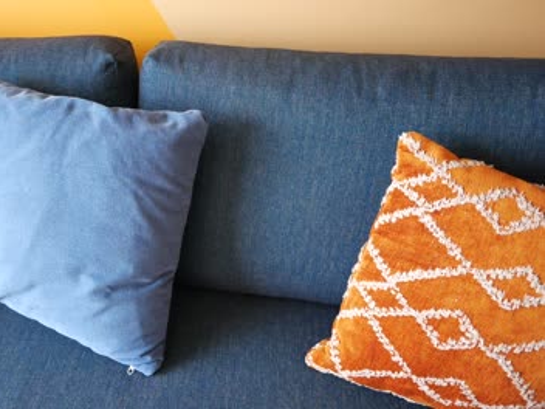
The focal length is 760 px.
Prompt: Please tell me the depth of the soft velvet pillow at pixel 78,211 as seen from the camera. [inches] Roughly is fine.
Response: 49 in

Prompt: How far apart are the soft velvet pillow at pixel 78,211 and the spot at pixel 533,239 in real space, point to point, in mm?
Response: 700 mm

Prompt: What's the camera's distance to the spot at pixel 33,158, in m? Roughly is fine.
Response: 1.25 m

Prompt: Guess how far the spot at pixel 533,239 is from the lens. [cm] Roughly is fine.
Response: 112 cm

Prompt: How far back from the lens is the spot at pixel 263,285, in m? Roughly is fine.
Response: 1.42 m

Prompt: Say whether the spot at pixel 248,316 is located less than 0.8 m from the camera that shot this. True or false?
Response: false

